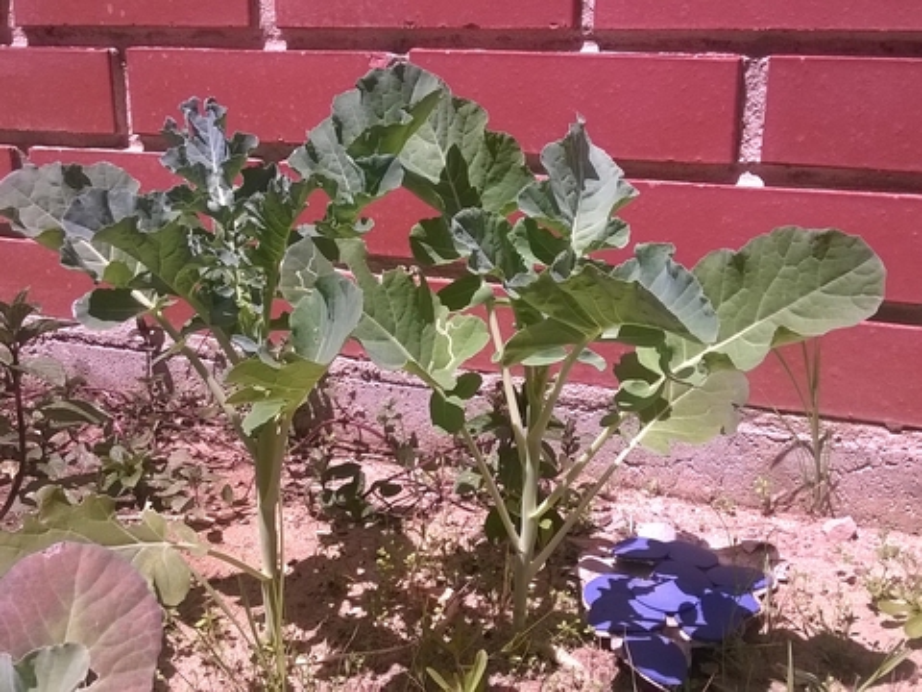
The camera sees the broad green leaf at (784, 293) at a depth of 88.8 cm.
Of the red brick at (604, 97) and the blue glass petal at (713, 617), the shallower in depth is the blue glass petal.
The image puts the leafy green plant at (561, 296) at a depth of 83.1 cm.
